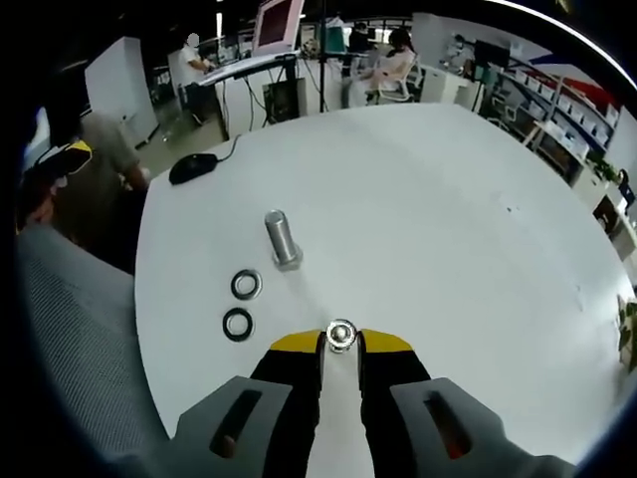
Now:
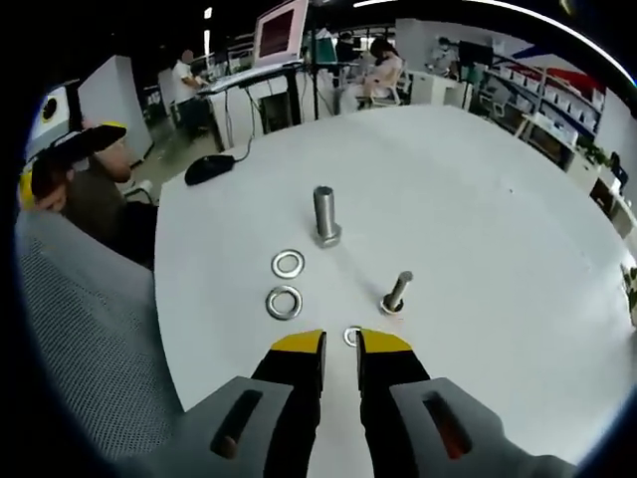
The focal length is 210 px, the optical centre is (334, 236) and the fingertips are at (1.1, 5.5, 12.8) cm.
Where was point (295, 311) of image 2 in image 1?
[248, 333]
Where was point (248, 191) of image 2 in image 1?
[227, 194]
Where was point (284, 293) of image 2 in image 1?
[239, 314]
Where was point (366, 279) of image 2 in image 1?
[322, 306]
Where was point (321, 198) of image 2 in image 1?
[274, 225]
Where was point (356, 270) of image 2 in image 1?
[312, 296]
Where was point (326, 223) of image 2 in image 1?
[283, 247]
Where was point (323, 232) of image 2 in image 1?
[281, 256]
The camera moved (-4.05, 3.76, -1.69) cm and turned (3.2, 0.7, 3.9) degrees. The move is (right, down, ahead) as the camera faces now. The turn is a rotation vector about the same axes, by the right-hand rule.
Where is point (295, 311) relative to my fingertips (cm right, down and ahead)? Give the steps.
In image 1: (248, 333)
Lens distortion: too large to triangulate
Depth by eye ≈ 18.0 cm
Right of the camera ≈ -3.6 cm
Down from the camera ≈ 6.8 cm
From the fingertips = (right, down, depth) − fingertips = (-3.6, 6.8, 18.0) − (1.1, 5.5, 12.8) = (-4.7, 1.3, 5.2) cm
Would the fingertips close on that exact spot? no
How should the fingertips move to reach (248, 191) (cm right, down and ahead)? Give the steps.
In image 1: (227, 194)
Lens distortion: too large to triangulate
Depth by eye ≈ 30.6 cm
Right of the camera ≈ -13.6 cm
Down from the camera ≈ -7.0 cm
From the fingertips = (right, down, depth) − fingertips = (-13.6, -7.0, 30.6) − (1.1, 5.5, 12.8) = (-14.7, -12.5, 17.8) cm
Would the fingertips close on that exact spot? no
